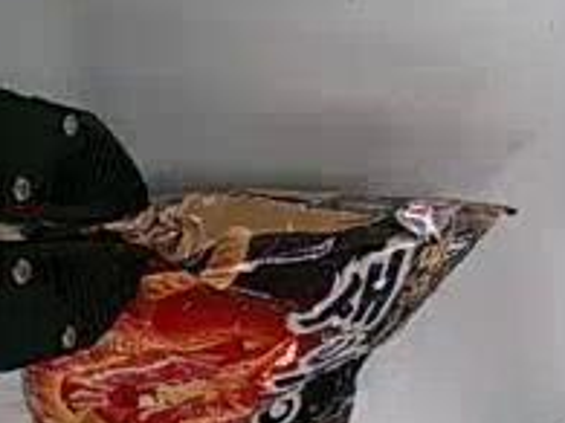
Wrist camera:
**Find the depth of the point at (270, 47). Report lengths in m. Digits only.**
0.204

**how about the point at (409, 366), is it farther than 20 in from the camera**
no

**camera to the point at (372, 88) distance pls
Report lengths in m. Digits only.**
0.224

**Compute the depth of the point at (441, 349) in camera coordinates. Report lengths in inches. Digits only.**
15.2

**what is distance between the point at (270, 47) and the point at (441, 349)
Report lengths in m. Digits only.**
0.251

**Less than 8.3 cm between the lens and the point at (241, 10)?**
no

